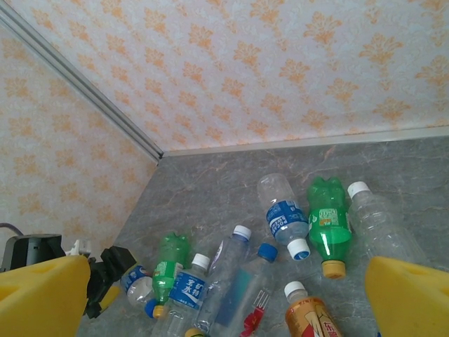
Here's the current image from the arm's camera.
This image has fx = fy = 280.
**What is the separation between the fingertips and the green plastic bottle at (330,231)?**
around 0.345 m

